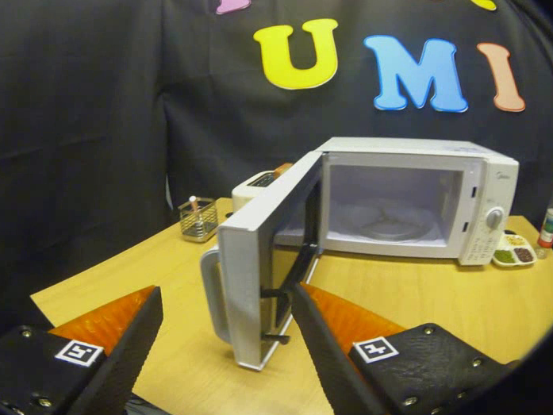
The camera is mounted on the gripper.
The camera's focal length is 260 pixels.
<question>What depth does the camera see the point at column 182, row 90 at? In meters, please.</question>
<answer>0.915 m</answer>
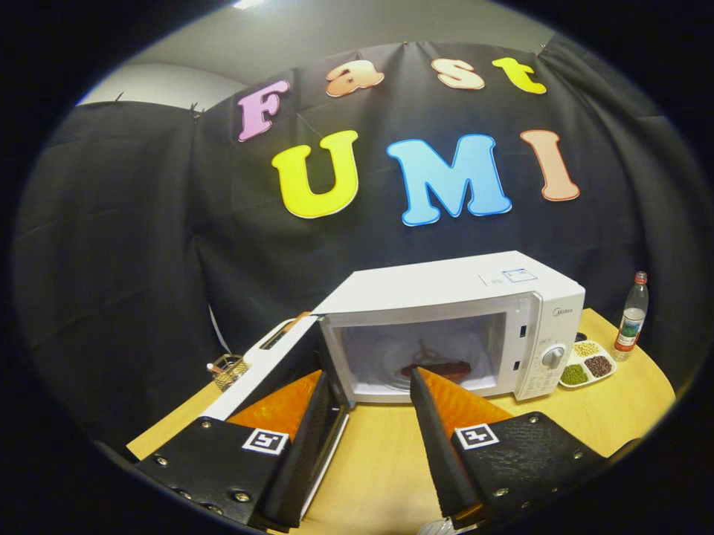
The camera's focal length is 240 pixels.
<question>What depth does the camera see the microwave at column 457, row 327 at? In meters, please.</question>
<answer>0.531 m</answer>
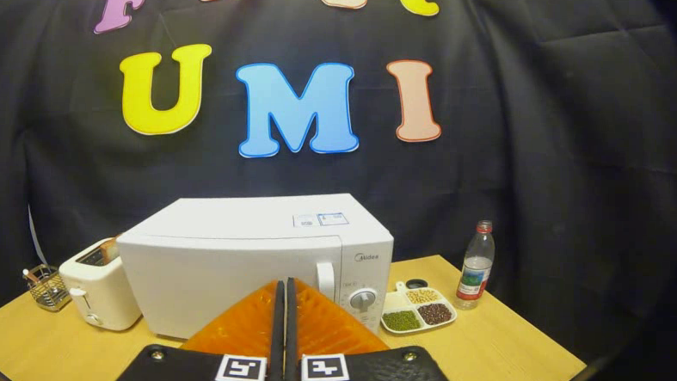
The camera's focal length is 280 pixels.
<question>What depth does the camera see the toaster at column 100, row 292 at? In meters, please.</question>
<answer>0.320 m</answer>
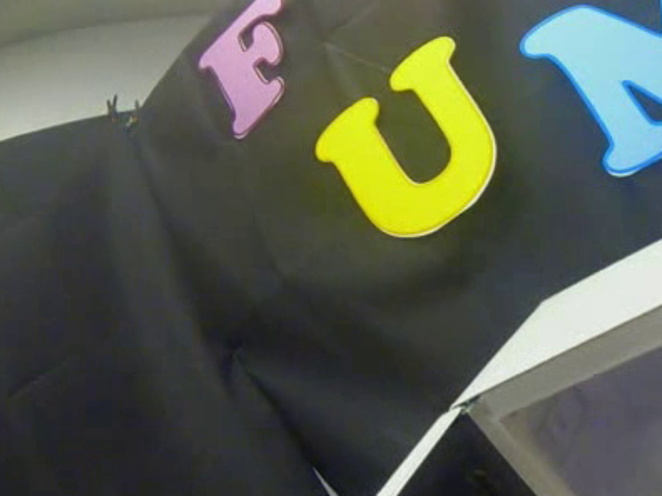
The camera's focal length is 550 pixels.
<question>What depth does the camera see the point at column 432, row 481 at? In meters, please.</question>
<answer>0.322 m</answer>
